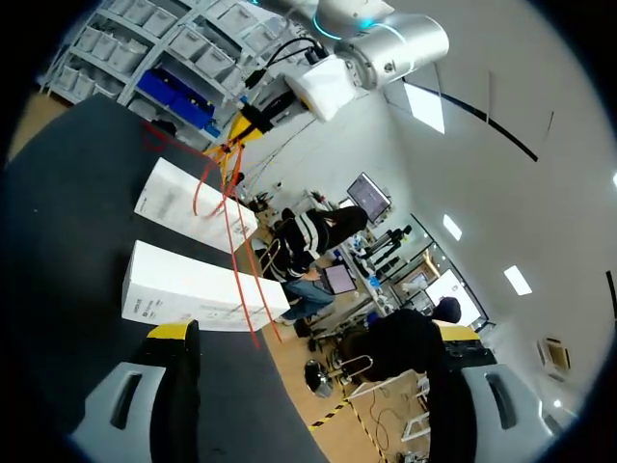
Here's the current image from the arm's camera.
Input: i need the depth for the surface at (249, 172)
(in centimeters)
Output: 262.8cm
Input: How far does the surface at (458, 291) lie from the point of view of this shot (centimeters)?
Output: 154.6cm
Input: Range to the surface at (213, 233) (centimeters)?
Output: 42.4cm
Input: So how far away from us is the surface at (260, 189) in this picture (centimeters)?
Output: 294.1cm
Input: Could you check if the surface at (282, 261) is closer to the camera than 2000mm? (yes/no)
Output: yes
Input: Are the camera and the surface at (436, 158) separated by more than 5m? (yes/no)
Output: no
